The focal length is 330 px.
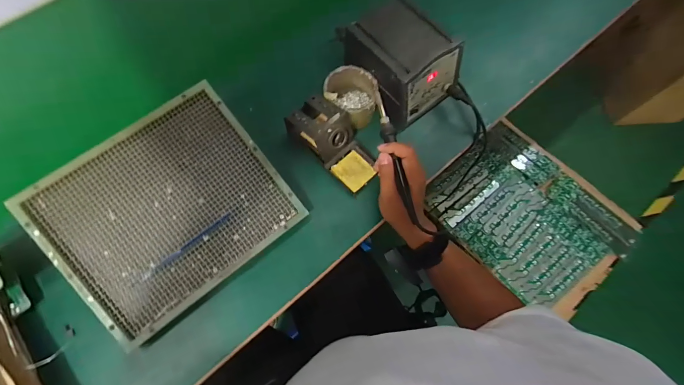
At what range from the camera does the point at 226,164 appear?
48.8 centimetres

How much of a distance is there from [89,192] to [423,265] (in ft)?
1.594

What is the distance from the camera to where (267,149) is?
2.768 ft

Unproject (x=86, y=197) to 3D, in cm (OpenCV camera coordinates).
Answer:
(-34.3, 0.7, 44.4)

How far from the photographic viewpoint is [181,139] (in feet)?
1.568

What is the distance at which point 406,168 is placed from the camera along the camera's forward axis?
17.73 inches

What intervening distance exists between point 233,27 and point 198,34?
8.6cm

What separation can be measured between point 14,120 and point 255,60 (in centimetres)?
49.4

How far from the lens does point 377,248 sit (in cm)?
64.6

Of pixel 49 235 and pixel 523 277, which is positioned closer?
pixel 49 235

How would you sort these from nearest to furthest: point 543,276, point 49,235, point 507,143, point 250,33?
1. point 49,235
2. point 250,33
3. point 543,276
4. point 507,143

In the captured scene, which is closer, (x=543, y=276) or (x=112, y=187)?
(x=112, y=187)

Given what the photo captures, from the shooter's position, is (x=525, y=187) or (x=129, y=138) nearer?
(x=129, y=138)

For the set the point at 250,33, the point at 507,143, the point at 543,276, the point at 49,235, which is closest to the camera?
the point at 49,235

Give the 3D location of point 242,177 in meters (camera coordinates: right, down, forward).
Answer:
(-0.148, -0.022, 0.488)

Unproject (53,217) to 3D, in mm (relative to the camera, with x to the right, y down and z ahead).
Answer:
(-379, 33, 432)

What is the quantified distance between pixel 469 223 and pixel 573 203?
311 millimetres

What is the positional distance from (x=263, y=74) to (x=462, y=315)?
687 millimetres

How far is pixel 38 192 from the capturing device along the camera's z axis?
430 millimetres

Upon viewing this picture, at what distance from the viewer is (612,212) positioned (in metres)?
0.959

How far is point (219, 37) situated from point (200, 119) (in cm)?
41.6

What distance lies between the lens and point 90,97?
2.401 feet

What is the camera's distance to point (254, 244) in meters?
0.484
